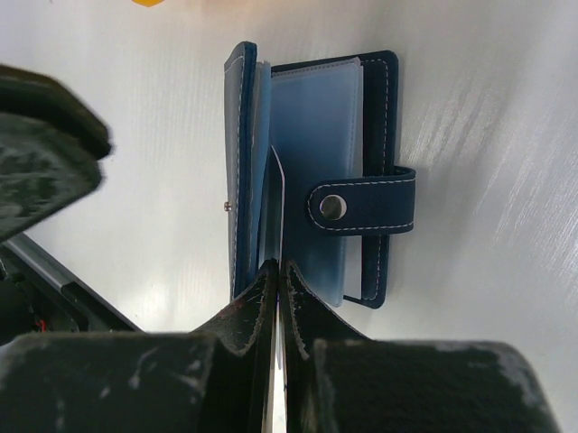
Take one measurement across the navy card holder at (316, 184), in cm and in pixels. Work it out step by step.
Actual size ≈ 6.5 cm
Opposite edges: (227, 175), (414, 175)
Apparent size = 414 − 227 = 187 px
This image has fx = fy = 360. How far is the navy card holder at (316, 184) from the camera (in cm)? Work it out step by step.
Depth = focal length × actual size / apparent size = 360 × 6.5 / 187 = 12.5 cm
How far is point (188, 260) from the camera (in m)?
0.225
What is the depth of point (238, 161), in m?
0.103
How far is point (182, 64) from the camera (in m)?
0.192
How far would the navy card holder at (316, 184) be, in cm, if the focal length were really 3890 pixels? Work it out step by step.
Depth = focal length × actual size / apparent size = 3890 × 6.5 / 187 = 135.2 cm
